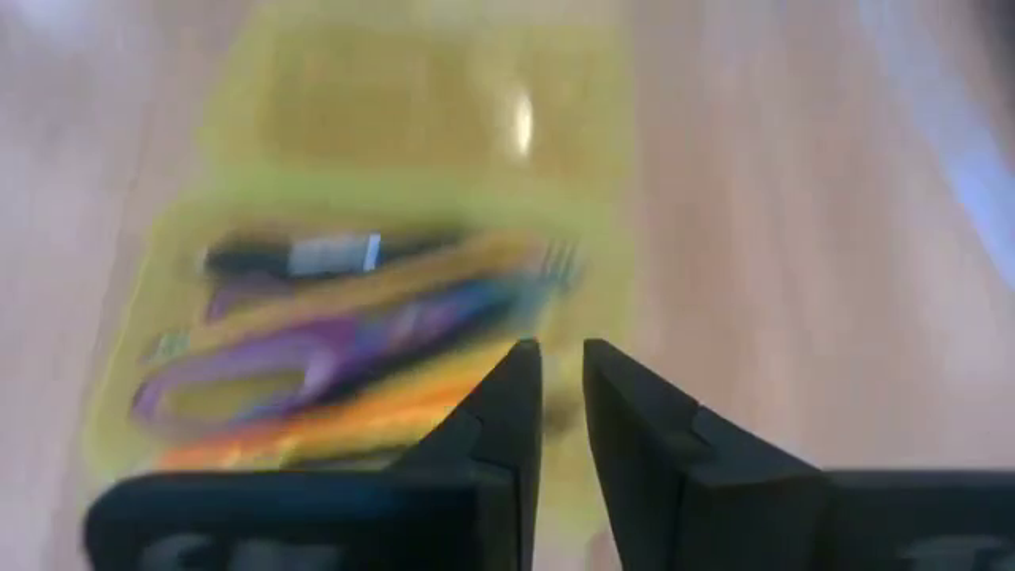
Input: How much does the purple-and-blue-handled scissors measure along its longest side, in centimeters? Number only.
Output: 17.7
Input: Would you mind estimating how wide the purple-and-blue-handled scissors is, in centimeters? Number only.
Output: 3.1
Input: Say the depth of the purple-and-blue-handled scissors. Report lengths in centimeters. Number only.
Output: 23.2
